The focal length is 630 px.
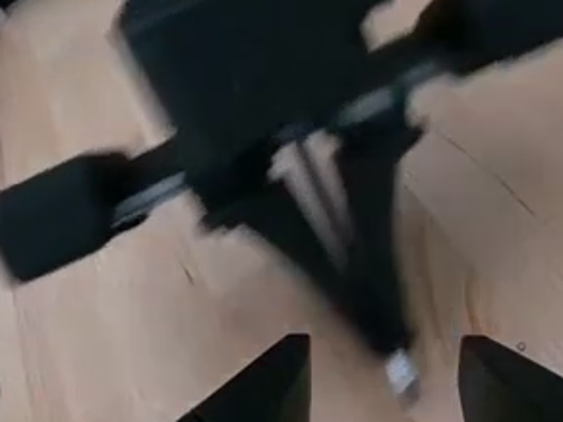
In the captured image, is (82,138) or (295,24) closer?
(295,24)

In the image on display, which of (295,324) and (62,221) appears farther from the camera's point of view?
(295,324)

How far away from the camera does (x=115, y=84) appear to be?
0.386 meters

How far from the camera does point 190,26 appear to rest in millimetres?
157

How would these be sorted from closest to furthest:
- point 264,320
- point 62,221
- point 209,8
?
point 209,8, point 62,221, point 264,320

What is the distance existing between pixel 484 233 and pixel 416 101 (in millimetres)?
78

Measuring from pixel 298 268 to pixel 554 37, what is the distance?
10.4cm

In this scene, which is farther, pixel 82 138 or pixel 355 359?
pixel 82 138

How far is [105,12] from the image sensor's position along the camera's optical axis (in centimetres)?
43.9

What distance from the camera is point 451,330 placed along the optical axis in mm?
210

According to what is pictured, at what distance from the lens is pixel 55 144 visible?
0.377 meters

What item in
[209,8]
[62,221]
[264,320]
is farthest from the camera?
[264,320]

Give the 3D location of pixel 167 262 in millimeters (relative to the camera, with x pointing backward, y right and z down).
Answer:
(-286, -51, 24)

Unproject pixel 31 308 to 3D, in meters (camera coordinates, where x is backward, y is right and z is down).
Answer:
(-0.308, -0.119, 0.047)

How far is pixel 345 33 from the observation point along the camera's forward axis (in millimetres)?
161

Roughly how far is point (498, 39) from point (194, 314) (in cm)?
15.9

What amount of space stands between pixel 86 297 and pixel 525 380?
248 mm

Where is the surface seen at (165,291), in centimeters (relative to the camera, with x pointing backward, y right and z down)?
(-27.8, -5.0, 3.6)

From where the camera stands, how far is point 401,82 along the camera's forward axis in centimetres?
18.8

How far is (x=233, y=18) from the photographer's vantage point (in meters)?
0.157

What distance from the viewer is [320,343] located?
229 mm

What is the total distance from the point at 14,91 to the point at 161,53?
1.026 feet

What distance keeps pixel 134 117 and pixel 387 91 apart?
206mm
